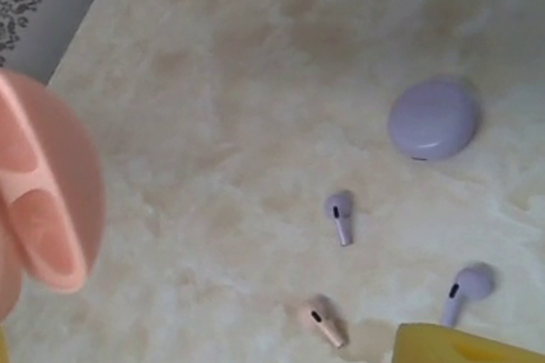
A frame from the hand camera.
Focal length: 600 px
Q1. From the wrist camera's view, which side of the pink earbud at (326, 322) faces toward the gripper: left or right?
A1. left

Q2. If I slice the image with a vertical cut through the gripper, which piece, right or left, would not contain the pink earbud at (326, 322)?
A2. left

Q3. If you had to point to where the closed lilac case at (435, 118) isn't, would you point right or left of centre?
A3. left

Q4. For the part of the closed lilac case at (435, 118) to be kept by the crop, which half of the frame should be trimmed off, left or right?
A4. left

